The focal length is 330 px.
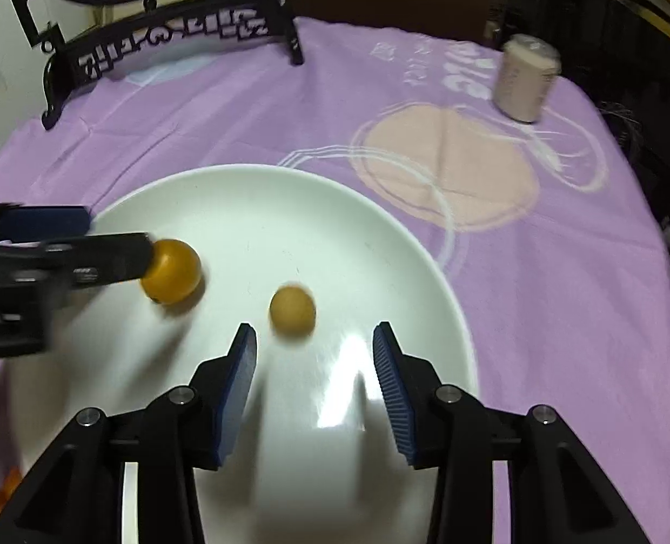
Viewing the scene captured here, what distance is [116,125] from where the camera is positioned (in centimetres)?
29.1

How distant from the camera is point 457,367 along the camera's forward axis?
141 mm

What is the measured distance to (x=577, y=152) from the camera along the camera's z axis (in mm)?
270

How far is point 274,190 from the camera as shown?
7.81 inches

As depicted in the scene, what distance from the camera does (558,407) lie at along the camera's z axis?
0.15 metres

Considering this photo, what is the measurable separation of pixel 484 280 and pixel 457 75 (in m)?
0.30

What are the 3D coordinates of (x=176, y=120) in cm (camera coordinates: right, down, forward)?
(-15.8, -15.0, 28.0)

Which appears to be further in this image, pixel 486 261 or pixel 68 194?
pixel 68 194

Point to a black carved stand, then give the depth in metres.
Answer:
(171, 41), 0.339 metres

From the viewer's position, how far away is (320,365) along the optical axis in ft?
0.55

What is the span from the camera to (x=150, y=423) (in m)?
0.06

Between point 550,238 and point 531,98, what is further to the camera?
point 531,98

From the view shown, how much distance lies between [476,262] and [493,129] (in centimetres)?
17.0

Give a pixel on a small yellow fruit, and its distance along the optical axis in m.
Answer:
[292, 310], 0.159 m

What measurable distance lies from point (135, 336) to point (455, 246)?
0.21 metres

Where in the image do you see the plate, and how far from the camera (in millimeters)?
(268,171), 197 millimeters

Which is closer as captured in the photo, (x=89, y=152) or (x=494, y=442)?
(x=494, y=442)

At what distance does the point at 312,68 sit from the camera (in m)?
0.34

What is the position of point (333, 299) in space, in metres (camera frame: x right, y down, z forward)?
(-0.001, 0.015, 0.183)

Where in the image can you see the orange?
[172,271]

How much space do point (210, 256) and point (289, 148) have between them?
4.72 inches
